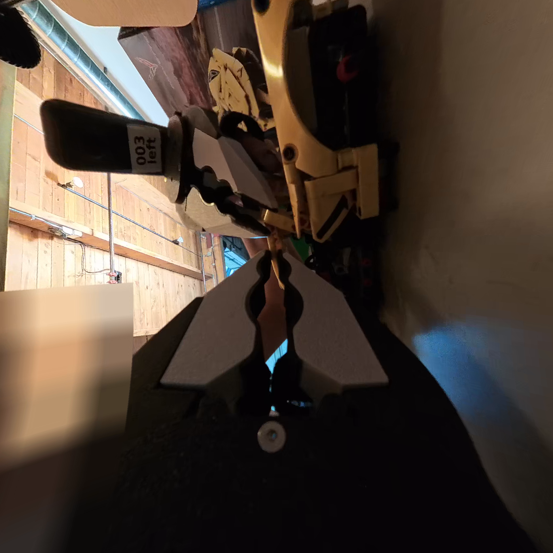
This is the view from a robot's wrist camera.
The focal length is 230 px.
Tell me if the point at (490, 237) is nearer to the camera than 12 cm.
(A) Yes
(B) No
(A) Yes
